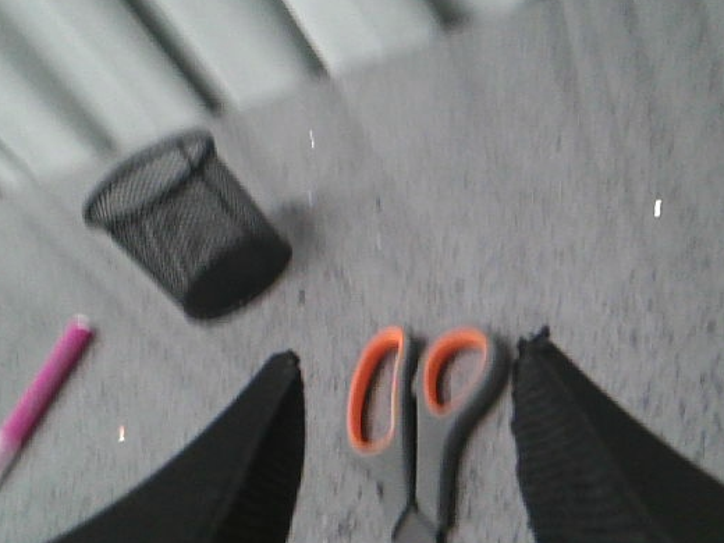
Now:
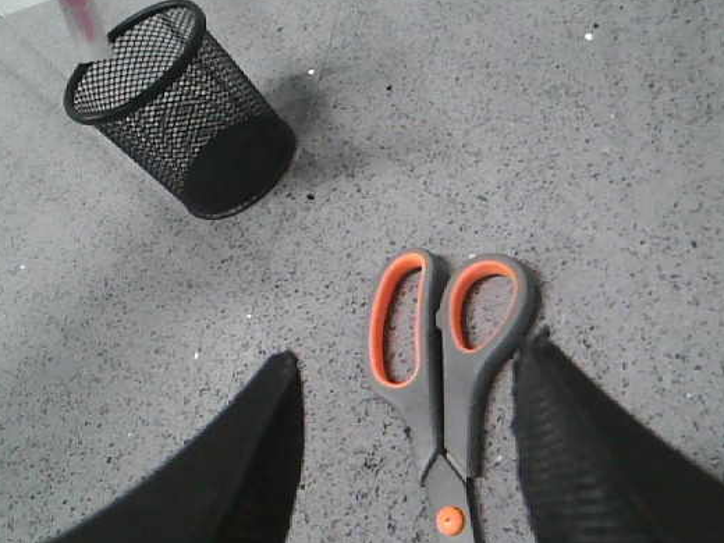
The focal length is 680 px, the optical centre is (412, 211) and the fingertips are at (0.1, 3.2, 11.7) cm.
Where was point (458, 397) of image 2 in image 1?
[431, 458]
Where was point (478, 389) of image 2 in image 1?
[450, 448]
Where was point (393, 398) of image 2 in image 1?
[369, 462]
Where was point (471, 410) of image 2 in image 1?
[442, 465]
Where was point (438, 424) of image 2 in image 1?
[410, 481]
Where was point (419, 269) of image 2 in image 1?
[397, 344]
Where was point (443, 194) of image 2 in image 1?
[423, 284]
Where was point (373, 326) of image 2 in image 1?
[352, 399]
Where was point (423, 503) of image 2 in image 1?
out of view
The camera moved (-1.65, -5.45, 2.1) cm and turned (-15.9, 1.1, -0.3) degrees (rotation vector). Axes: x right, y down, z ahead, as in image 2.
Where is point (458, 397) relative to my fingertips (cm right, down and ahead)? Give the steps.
Same point in image 1: (431, 458)
Lens distortion: small
With the camera's turn undone = (431, 458) rotated by (15.9, -1.1, 0.3) degrees = (416, 259)
Shift in y = 259 − 397 = -138 px
Pixels from centre = 259 − 211 = 48 px
Depth = (focal length × move down − pixels from centre × move ahead) / shift = (680 × (-5.45) − 48 × 2.1) / (-138) = (-3706 − 100.8) / (-138) = -3806.8 / (-138) = 27.6 cm
Right of the camera = (x − centre x) × depth / focal length = (458 − 412) × 27.6 / 680 = 1.9 cm
Down from the camera = (y − centre y) × depth / focal length = (397 − 211) × 27.6 / 680 = 7.5 cm
From the fingertips = (right, down, depth) − fingertips = (1.9, 7.5, 27.6) − (0.1, 3.2, 11.7) = (1.8, 4.3, 15.9) cm
Would closing now pinch that exact spot? no
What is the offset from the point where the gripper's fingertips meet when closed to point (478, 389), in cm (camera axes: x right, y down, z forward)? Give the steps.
Same point in image 1: (450, 448)
Lens distortion: small
With the camera's turn undone = (450, 448) rotated by (15.9, -1.1, 0.3) degrees = (434, 250)
Shift in y = 250 − 389 = -139 px
Pixels from centre = 250 − 211 = 39 px
Depth = (focal length × move down − pixels from centre × move ahead) / shift = (680 × (-5.45) − 39 × 2.1) / (-139) = (-3706 − 81.9) / (-139) = -3787.9 / (-139) = 27.3 cm
Right of the camera = (x − centre x) × depth / focal length = (478 − 412) × 27.3 / 680 = 2.6 cm
Down from the camera = (y − centre y) × depth / focal length = (389 − 211) × 27.3 / 680 = 7.1 cm
From the fingertips = (right, down, depth) − fingertips = (2.6, 7.1, 27.3) − (0.1, 3.2, 11.7) = (2.5, 3.9, 15.6) cm
Would closing now pinch that exact spot? no
